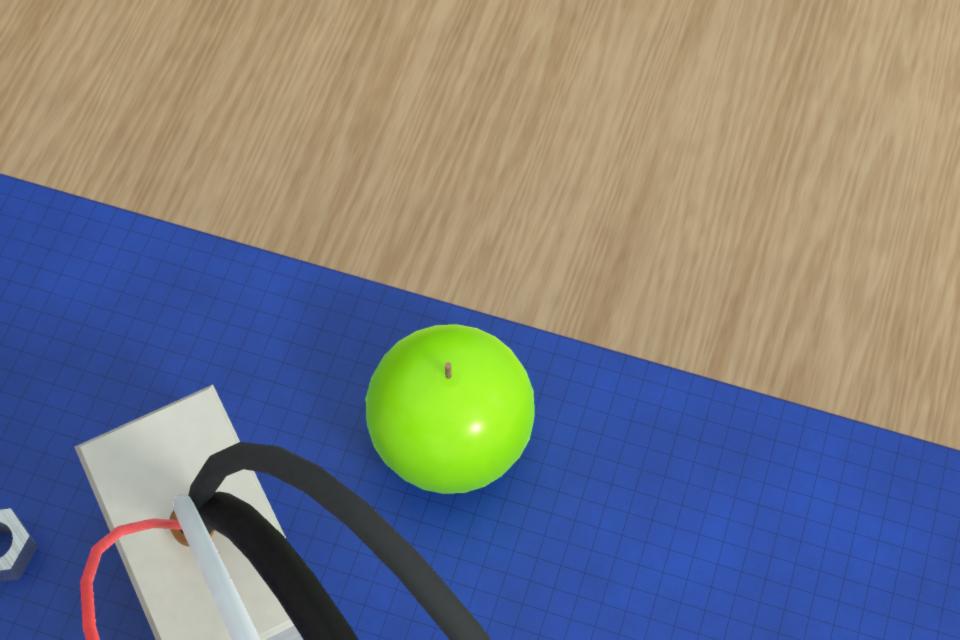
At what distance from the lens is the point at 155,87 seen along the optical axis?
160.1cm

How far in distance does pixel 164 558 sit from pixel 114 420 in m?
0.113

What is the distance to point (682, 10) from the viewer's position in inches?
64.76

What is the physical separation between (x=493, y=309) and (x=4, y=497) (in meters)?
0.878

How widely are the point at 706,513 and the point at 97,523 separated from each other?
0.824ft

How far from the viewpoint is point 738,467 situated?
2.098ft

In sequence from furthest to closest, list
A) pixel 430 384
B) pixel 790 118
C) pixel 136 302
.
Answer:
1. pixel 790 118
2. pixel 136 302
3. pixel 430 384

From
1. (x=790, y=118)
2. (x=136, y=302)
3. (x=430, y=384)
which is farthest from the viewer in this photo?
(x=790, y=118)

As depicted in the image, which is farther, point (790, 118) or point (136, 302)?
point (790, 118)

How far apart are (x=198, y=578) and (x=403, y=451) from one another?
0.093 m

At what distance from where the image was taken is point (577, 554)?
623 mm

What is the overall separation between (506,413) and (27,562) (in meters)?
0.206

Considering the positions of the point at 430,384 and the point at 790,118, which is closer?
the point at 430,384

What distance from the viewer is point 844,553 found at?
2.042ft

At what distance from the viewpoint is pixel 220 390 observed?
656 millimetres

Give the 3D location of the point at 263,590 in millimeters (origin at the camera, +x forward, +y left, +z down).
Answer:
(548, 78, 97)

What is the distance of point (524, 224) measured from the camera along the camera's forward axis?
1525mm

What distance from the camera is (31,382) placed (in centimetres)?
65.8

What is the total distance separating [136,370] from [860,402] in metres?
0.929

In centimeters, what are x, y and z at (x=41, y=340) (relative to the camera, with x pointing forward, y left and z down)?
(66.7, 19.2, 0.9)

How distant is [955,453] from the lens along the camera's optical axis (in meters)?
0.642

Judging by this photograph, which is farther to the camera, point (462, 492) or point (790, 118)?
point (790, 118)

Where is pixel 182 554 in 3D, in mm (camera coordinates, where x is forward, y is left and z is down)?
(555, 108, 85)
